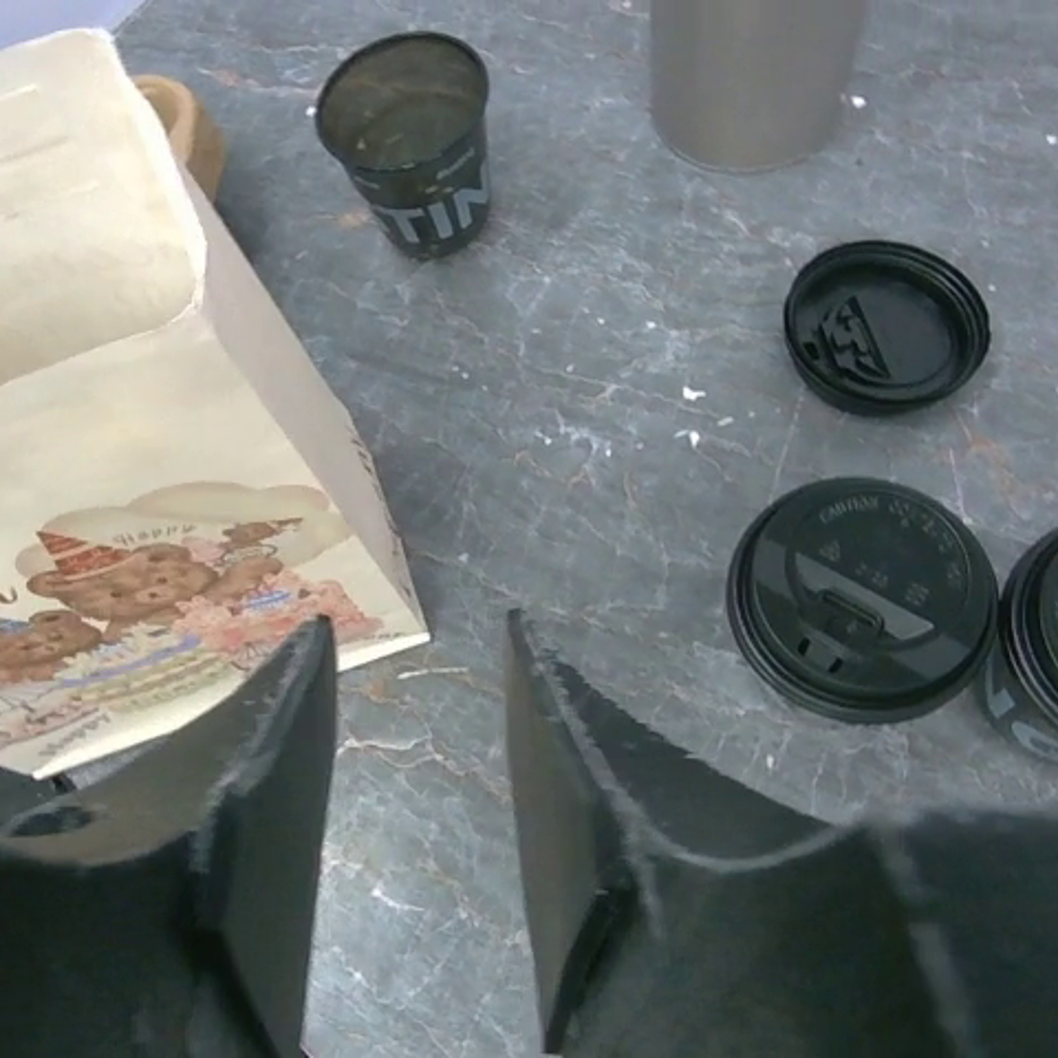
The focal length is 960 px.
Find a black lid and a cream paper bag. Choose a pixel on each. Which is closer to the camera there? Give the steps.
Black lid: pixel (858, 583), depth ≈ 33.0 cm
Cream paper bag: pixel (16, 567), depth ≈ 28.7 cm
Compare the depths: 28.7 < 33.0
Answer: cream paper bag
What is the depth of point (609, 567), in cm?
45.8
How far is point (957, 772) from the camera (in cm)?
39.4
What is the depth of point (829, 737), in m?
0.409
